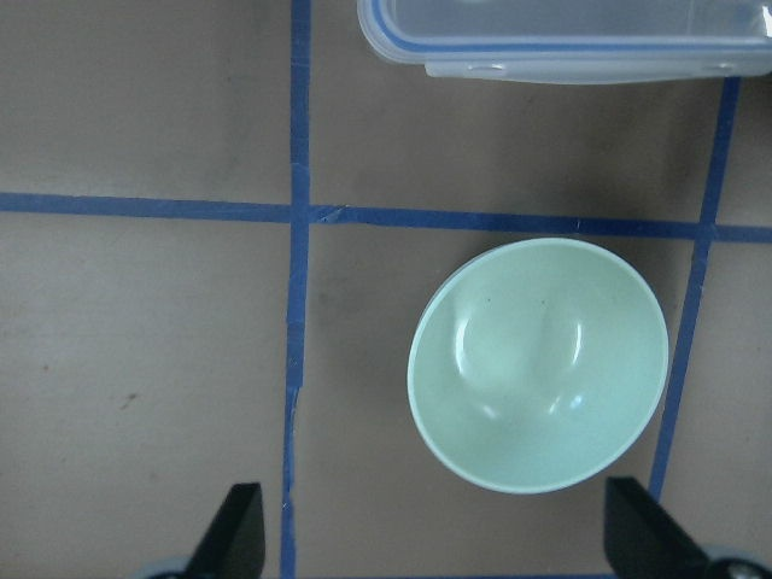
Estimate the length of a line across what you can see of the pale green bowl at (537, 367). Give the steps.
Real size ≈ 13.3 cm
Edges: (409, 366), (666, 366)
Size in pixels = 666 − 409 = 257 px
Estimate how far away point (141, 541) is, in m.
0.351
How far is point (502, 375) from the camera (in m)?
0.340
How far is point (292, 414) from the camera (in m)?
0.338
